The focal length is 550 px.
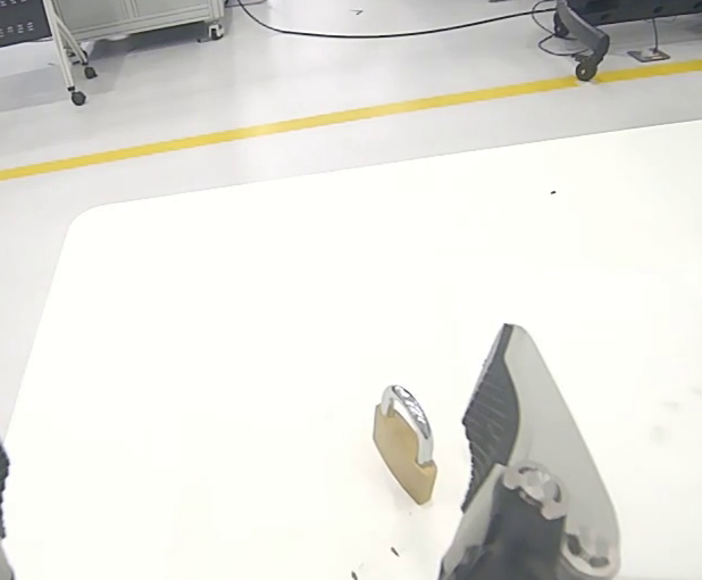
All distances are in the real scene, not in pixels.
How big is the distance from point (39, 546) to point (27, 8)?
3337 mm

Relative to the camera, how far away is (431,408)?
0.335 m

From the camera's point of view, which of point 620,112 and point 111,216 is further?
point 620,112

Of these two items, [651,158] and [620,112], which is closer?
[651,158]

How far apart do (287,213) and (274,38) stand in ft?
9.315

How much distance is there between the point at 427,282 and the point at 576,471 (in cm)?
31.2

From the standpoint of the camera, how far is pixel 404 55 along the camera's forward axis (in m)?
2.655

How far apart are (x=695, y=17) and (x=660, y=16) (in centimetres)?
13.7

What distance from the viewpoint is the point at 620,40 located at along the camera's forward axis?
8.044 feet

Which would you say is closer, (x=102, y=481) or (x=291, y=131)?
(x=102, y=481)

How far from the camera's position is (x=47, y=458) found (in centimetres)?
30.9

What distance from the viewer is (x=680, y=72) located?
87.54 inches

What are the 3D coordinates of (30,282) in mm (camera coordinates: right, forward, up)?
(-1015, 1575, 27)

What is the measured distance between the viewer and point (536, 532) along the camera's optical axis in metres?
0.086

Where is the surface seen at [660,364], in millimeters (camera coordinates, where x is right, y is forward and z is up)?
(179, 355, -44)

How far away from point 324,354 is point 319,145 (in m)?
1.866

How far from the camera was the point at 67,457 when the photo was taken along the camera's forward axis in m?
0.309

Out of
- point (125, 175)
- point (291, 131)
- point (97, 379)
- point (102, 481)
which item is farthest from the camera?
point (291, 131)

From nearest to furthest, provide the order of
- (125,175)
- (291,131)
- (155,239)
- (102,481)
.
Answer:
(102,481)
(155,239)
(125,175)
(291,131)

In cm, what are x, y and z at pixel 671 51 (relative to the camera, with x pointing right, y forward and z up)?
(122.7, 234.4, 91.7)

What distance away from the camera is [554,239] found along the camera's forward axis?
0.440 m

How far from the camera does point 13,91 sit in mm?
2770

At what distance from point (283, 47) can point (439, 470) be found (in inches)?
115.40
